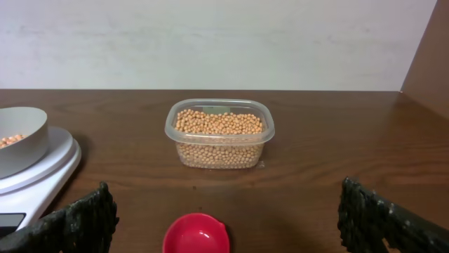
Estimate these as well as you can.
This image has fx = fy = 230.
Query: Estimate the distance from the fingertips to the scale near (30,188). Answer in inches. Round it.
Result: Roughly 12 in.
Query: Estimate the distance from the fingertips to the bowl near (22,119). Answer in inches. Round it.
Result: Roughly 15 in.
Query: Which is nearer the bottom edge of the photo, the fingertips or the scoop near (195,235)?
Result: The scoop near (195,235).
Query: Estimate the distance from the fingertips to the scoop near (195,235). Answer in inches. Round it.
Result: Roughly 7 in.
